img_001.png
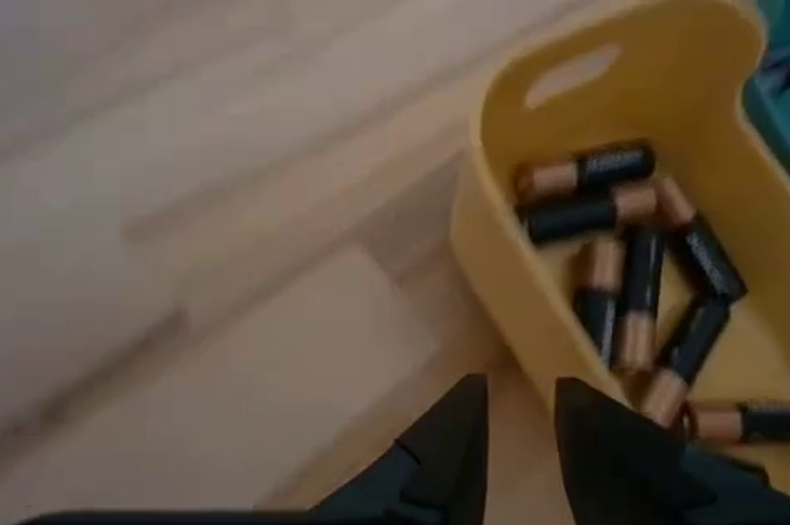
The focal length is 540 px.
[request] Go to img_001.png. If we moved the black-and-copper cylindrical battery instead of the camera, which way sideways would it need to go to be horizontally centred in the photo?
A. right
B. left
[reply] B.
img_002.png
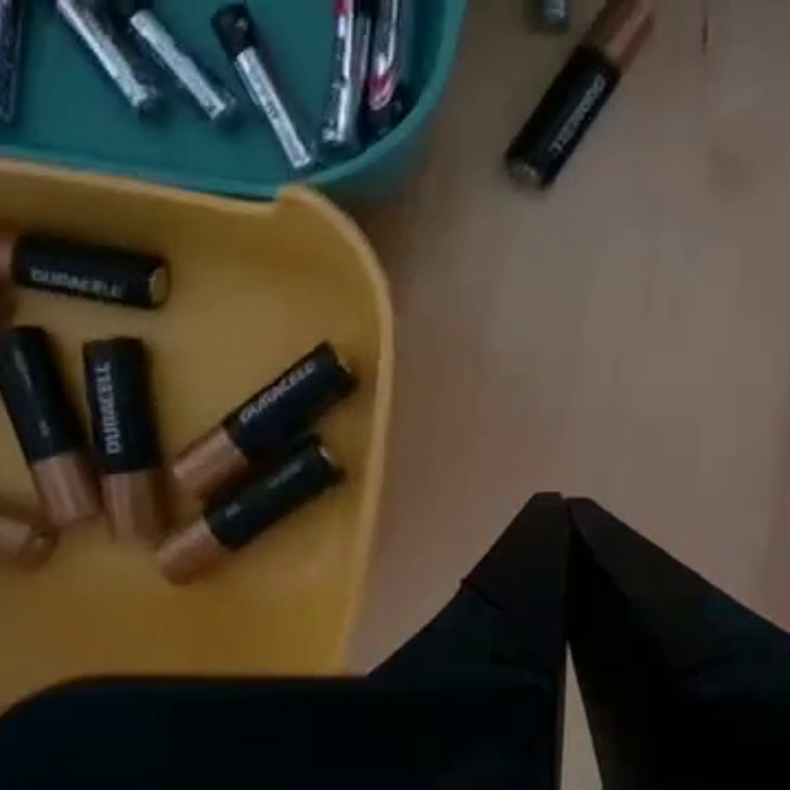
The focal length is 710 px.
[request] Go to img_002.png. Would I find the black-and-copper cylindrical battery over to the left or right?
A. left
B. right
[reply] A.
